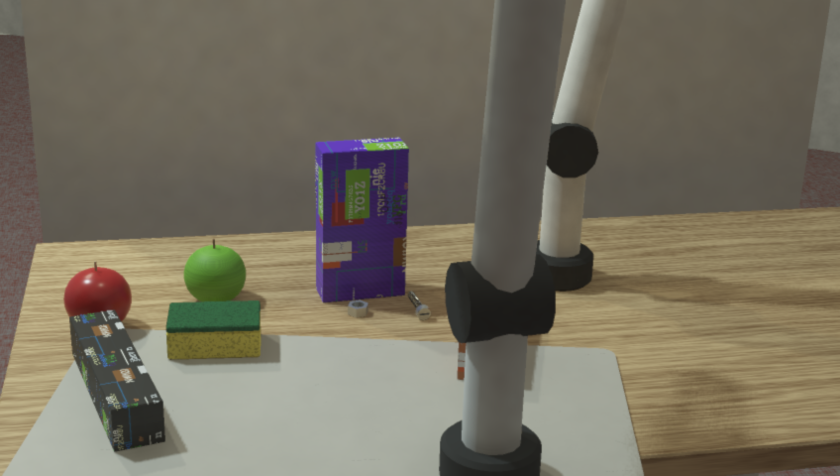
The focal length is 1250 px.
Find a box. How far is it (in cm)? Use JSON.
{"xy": [361, 218], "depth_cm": 128.9}
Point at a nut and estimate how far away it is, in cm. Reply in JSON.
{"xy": [358, 308], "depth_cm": 128.0}
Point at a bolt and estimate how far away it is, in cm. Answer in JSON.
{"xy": [420, 307], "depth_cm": 127.7}
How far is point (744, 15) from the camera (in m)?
1.679
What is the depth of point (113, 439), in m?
1.024
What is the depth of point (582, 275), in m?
1.356
